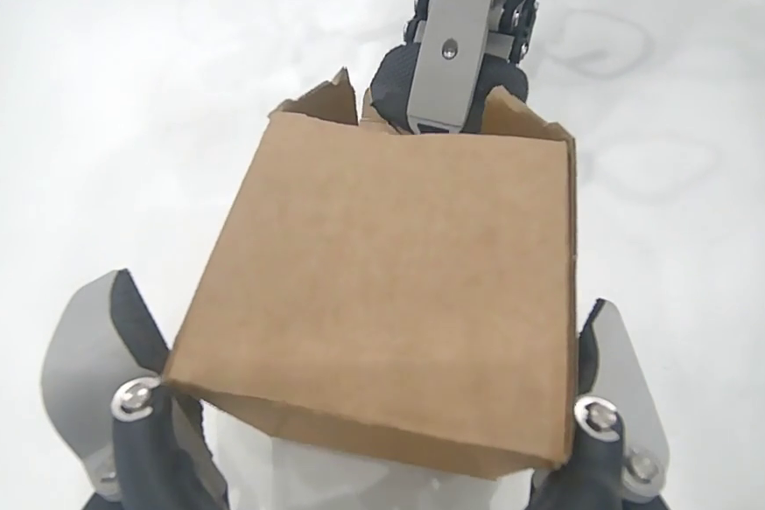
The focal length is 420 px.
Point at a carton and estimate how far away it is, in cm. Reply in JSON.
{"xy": [383, 266], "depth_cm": 9.6}
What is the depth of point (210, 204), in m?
0.209
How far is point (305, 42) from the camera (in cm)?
26.6
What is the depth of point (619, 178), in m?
0.201
